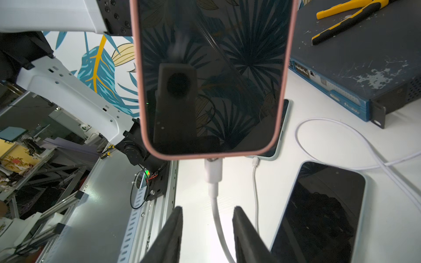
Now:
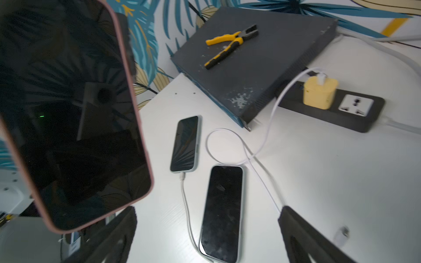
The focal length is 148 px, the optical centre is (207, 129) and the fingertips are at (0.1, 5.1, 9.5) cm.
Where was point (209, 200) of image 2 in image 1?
[293, 202]
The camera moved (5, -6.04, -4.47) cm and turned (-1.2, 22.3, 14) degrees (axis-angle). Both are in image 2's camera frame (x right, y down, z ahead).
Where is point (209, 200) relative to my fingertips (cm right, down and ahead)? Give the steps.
Match in image 1: (293, 202)
Lens distortion: small
With the camera's turn undone = (293, 202) rotated by (1.2, -22.3, -14) degrees = (239, 175)
Shift in x = 239 - 209 = 30 px
Pixels from centre = 239 - 207 = 32 px
Depth = (focal length * move right - pixels from centre * move ahead) / shift = (148 * 5 - 32 * (-4.47)) / 30 = (740 - (-143.04)) / 30 = 883.04 / 30 = 29.4 cm
Right of the camera ≈ 0.4 cm
Down from the camera ≈ 13.1 cm
Offset = (right, down, depth) - fingertips = (0.4, 13.1, 29.4) - (0.1, 5.1, 9.5) = (0.3, 8.0, 19.9) cm
Between the fingers? no
